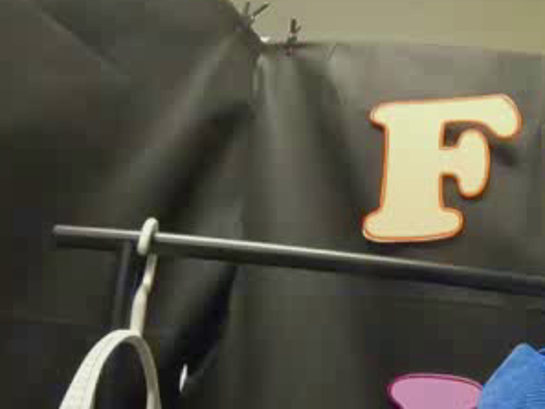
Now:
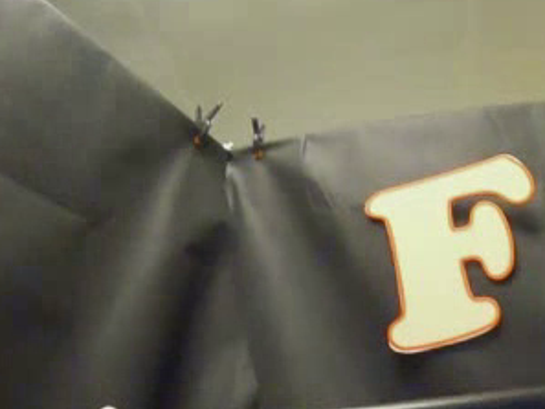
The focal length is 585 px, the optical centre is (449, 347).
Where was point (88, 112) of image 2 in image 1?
out of view
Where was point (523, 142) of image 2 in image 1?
[524, 88]
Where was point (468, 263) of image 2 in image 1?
[446, 177]
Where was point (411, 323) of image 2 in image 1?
[385, 217]
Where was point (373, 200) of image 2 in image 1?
[379, 109]
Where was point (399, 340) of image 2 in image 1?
[371, 229]
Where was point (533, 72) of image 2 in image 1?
out of view
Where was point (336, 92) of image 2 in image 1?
[376, 6]
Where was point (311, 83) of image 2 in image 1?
out of view
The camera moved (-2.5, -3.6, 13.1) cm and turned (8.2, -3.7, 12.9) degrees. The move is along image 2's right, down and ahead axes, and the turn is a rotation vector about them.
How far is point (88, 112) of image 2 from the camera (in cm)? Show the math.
In image 1: out of view, so can't triangulate
Estimated depth ~ 59.9 cm
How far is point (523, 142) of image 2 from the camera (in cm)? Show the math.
In image 1: (524, 88)
Lens distortion: too large to triangulate
Estimated depth ~ 92.4 cm
